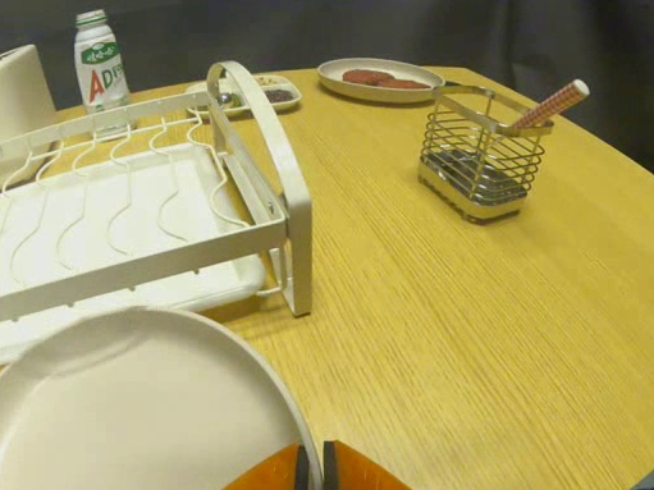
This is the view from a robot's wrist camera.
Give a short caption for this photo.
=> Dish rack and tableware on a wooden table
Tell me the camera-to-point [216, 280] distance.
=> About 254 mm.
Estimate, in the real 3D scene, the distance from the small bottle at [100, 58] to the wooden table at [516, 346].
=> About 514 mm.
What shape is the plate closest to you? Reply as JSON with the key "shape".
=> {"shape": "round"}
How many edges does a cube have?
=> 12 edges
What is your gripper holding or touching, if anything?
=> The orange-tipped gripper appears to be holding the rim of a pale plate.
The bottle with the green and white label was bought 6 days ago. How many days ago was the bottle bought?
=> The bottle was bought 6 days ago.
